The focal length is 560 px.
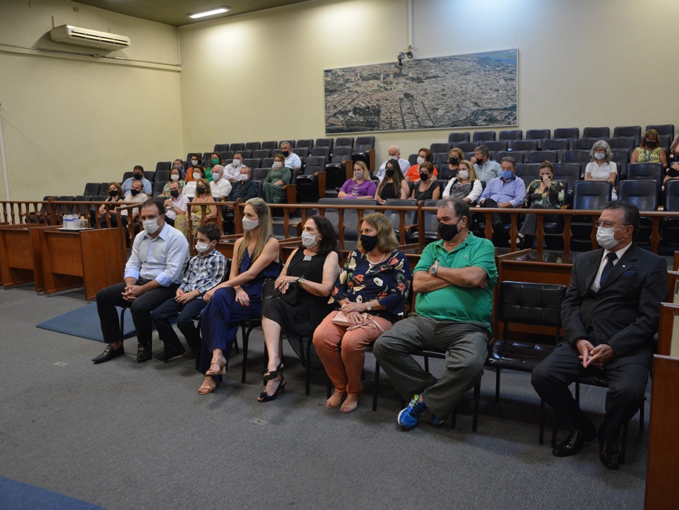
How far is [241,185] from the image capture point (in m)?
8.35

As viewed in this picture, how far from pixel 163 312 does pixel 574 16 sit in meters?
7.94

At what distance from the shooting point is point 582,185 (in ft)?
18.7

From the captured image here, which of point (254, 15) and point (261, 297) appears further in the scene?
point (254, 15)

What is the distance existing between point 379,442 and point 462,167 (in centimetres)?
408

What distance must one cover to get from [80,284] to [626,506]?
619 centimetres

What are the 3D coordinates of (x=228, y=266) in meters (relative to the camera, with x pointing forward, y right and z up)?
(4.35, -0.85, -0.09)

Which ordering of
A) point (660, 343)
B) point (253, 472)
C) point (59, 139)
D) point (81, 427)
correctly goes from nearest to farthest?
point (660, 343) → point (253, 472) → point (81, 427) → point (59, 139)

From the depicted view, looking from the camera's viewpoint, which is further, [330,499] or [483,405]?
[483,405]

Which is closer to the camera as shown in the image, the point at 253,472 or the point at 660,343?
the point at 660,343

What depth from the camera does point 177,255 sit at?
4279 millimetres

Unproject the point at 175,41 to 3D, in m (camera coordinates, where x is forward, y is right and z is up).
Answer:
(13.01, -3.79, 4.91)

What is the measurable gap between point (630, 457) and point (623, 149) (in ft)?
19.4

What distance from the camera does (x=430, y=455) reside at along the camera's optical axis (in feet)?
8.76

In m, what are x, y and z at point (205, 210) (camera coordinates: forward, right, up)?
(6.18, -1.47, 0.48)

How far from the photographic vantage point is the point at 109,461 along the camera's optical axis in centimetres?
270

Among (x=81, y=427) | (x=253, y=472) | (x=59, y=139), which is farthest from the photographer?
(x=59, y=139)

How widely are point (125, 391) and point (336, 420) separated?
142cm

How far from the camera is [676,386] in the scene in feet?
5.99

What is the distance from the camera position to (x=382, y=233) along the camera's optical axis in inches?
132

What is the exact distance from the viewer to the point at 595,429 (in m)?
2.78

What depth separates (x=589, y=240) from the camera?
5.71 metres

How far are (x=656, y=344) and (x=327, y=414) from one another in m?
1.72
